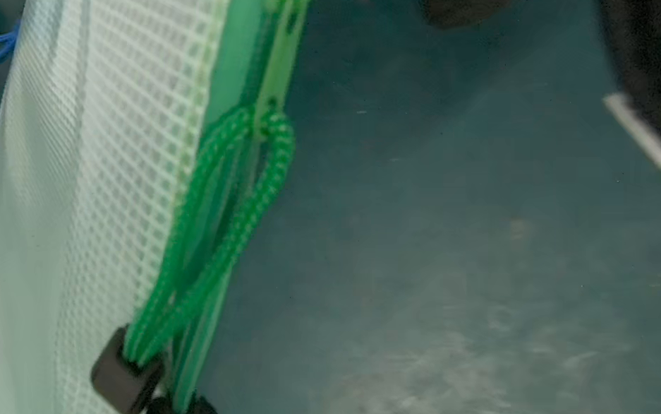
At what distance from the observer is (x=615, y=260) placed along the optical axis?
0.246 m

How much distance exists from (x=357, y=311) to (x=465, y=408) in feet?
0.195

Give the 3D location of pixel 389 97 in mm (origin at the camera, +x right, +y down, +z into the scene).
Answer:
(26, -50, 244)

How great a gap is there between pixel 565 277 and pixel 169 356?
0.201m

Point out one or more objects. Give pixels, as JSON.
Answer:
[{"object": "document bag", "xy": [105, 134]}]

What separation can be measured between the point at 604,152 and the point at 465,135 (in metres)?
0.054

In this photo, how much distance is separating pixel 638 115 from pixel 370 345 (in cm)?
14.6

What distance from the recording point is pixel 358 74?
24.4 centimetres

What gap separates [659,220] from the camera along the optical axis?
0.245 m

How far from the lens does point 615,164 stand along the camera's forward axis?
0.244 m

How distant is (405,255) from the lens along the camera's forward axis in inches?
9.72

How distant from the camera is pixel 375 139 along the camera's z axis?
0.245m

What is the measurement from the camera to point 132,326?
8.5 cm

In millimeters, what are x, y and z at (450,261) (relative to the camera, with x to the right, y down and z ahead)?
(51, 22, 247)

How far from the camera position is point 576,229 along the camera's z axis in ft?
0.805
